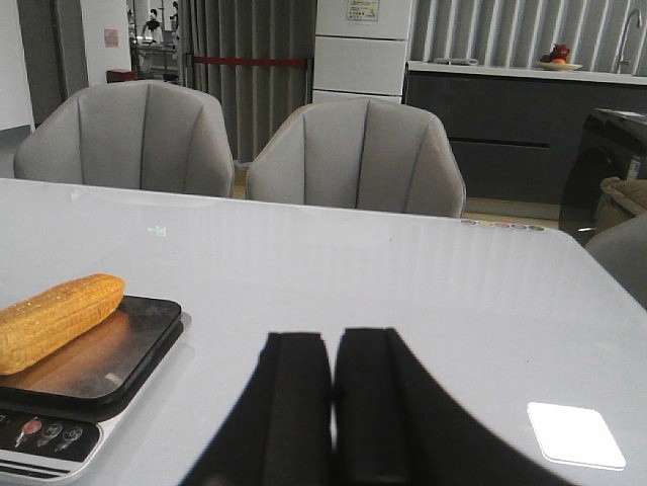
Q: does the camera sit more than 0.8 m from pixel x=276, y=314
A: Nope
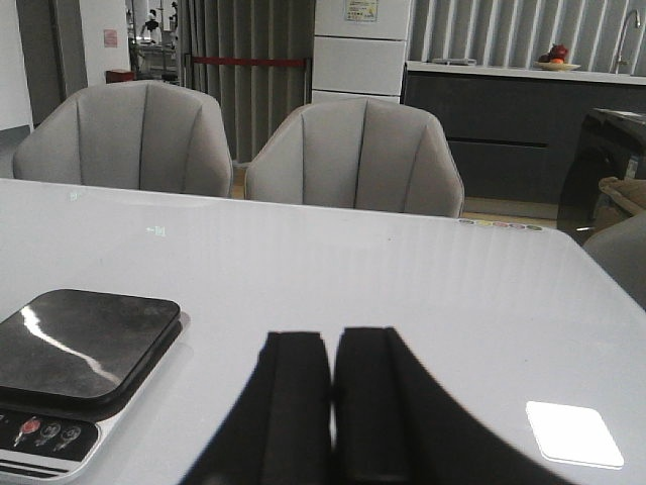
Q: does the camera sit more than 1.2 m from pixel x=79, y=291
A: Nope
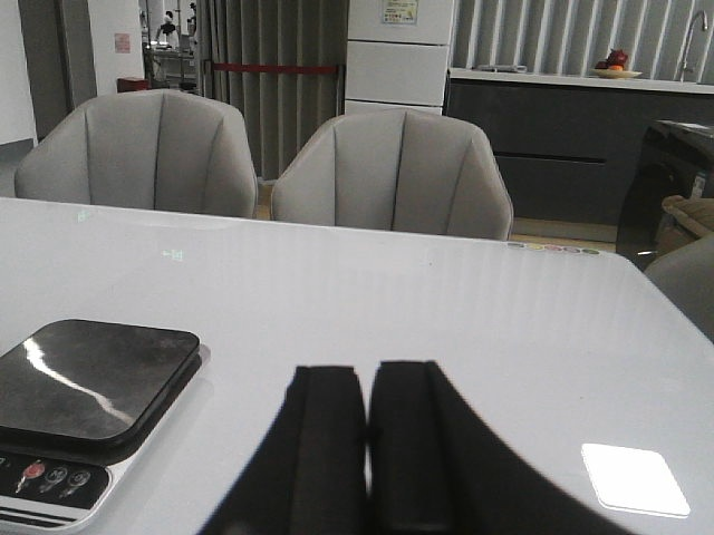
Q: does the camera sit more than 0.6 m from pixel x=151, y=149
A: Yep
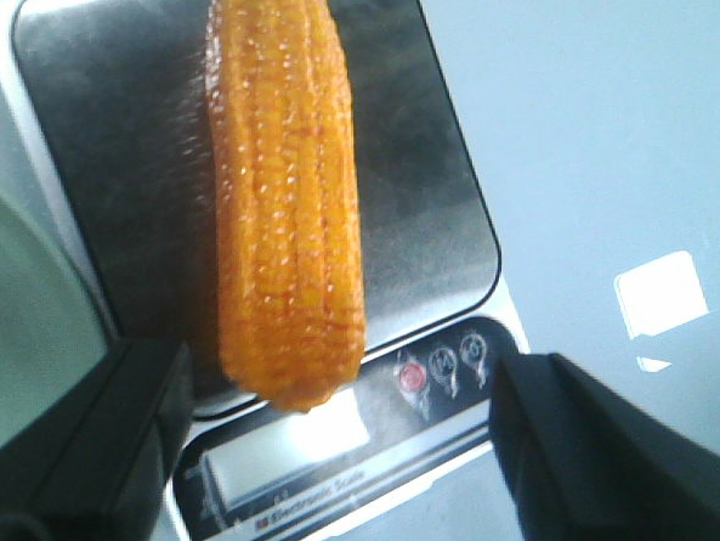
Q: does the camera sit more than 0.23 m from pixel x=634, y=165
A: Yep
